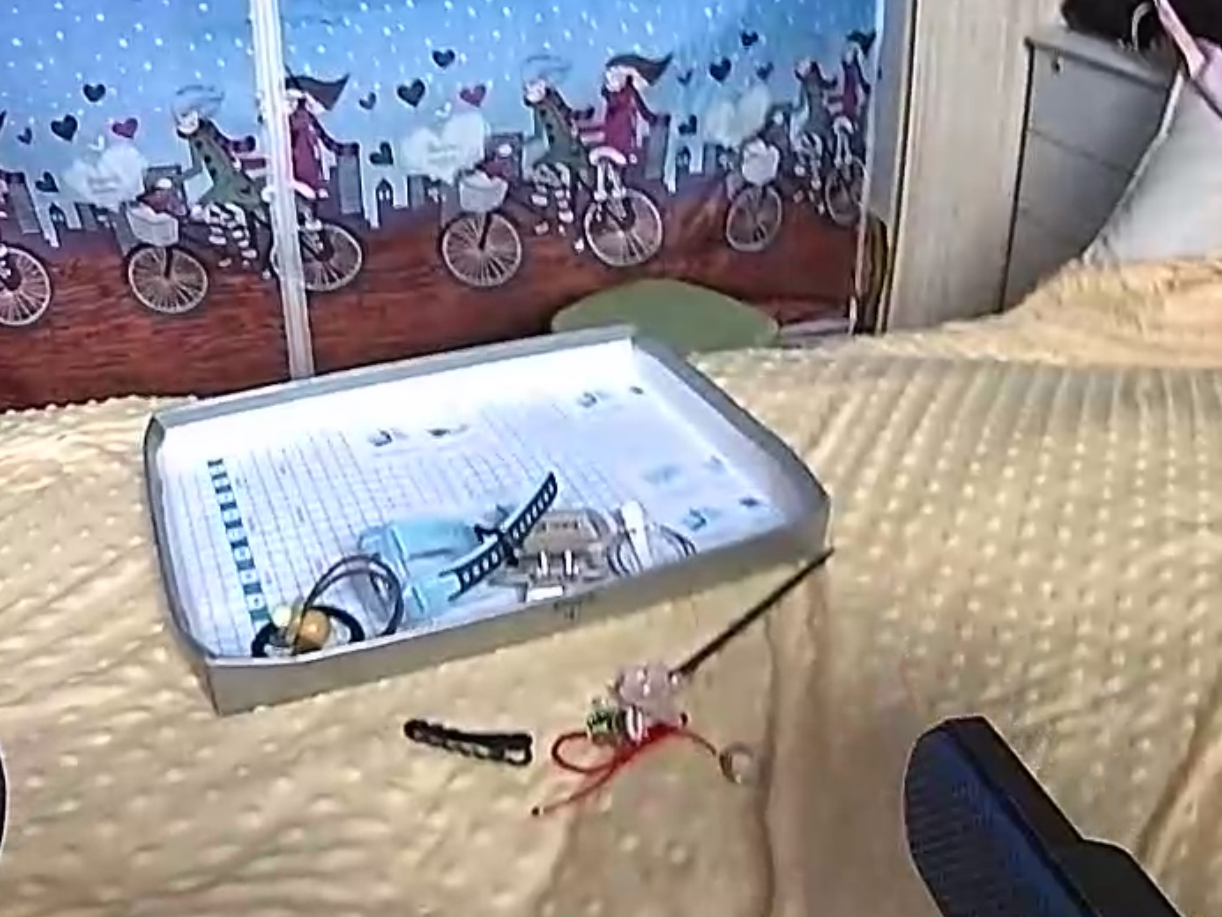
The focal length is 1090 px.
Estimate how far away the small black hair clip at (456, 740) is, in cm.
48.7
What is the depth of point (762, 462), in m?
0.641
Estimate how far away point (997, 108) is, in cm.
137.5
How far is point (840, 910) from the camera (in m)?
0.374
